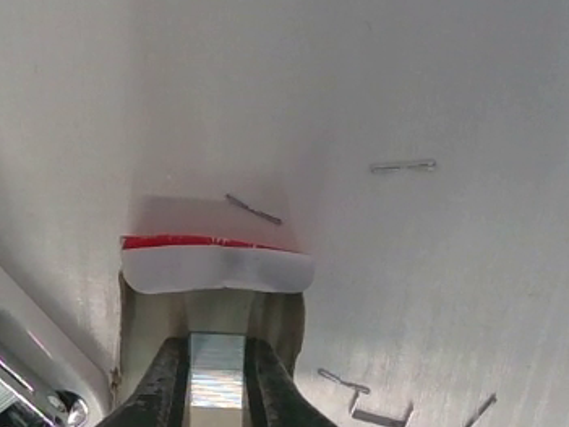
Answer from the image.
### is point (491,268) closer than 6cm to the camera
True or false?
false

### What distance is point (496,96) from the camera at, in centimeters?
13.4cm

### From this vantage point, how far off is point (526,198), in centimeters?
14.0cm

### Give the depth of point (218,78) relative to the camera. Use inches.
5.2in

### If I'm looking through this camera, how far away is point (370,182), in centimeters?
13.9cm

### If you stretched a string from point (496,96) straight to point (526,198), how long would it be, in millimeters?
21mm

